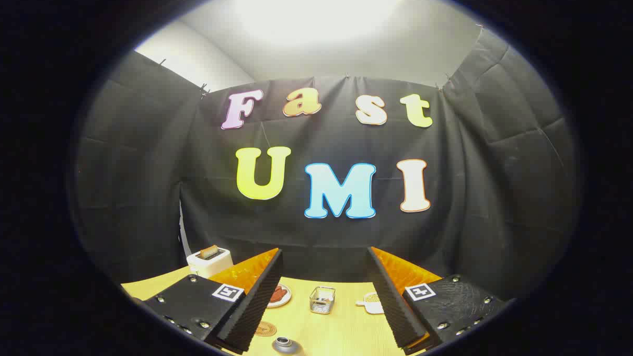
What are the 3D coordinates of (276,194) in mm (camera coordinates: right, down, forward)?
(-196, 93, 824)

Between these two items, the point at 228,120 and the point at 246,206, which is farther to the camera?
the point at 228,120

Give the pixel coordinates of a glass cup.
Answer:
[322, 300]

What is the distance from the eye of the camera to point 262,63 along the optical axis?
1.863 metres

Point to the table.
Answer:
[342, 333]

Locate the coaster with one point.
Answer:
(265, 329)

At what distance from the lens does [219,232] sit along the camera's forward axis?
0.831 meters

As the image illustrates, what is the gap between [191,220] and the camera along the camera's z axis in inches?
34.31

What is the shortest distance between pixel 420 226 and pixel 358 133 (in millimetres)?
626

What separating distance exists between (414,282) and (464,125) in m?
1.058

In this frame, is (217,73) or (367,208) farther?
(217,73)

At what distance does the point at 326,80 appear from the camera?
3.039 ft

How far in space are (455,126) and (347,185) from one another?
0.768 metres

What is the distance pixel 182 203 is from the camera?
2.948ft

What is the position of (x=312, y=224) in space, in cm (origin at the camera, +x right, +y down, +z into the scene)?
(-1.9, 25.0, 77.7)

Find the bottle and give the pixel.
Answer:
(288, 346)

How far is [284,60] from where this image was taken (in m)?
1.806

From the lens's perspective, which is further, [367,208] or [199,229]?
[199,229]

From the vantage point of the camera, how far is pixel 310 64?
1.845m

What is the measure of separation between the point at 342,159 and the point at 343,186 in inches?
5.94

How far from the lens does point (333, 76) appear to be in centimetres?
93.2
